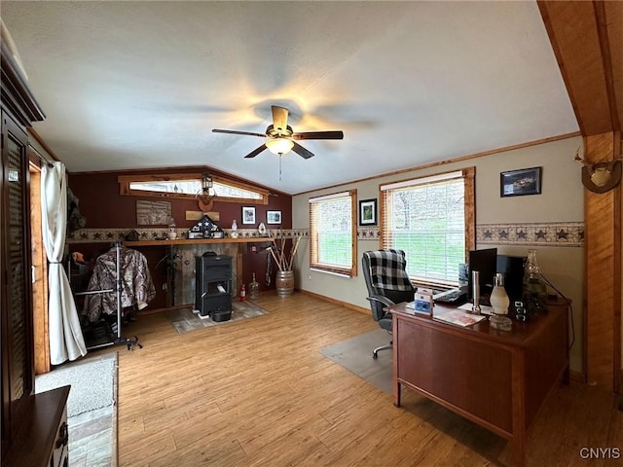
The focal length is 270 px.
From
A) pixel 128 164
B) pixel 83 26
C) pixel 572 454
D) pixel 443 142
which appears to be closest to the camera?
pixel 83 26

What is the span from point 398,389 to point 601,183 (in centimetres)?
230

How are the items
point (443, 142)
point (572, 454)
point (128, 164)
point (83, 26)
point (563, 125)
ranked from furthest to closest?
point (128, 164) → point (443, 142) → point (563, 125) → point (572, 454) → point (83, 26)

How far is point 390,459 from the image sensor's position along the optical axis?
1.58 m

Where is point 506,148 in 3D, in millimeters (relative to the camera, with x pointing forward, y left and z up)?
(2736, -1986, 867)

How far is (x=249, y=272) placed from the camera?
17.8ft

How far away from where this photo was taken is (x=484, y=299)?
211 cm

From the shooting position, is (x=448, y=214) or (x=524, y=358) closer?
(x=524, y=358)

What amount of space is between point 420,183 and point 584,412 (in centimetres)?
257

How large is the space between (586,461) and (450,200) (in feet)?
8.01

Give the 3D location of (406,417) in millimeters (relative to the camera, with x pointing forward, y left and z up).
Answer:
(1930, -681, -1324)

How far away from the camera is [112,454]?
1646 mm

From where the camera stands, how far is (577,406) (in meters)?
2.02

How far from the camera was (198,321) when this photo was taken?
400 cm

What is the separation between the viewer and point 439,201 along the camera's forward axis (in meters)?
3.39

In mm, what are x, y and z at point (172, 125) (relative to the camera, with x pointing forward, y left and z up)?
(2666, 1375, 1076)

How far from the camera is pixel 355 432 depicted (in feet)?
5.89

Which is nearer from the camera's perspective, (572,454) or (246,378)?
(572,454)

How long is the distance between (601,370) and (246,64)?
3641mm

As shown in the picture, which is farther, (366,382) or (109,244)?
(109,244)

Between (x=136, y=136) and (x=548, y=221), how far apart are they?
4.19 metres

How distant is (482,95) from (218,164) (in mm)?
3769

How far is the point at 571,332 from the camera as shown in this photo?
2.40 meters
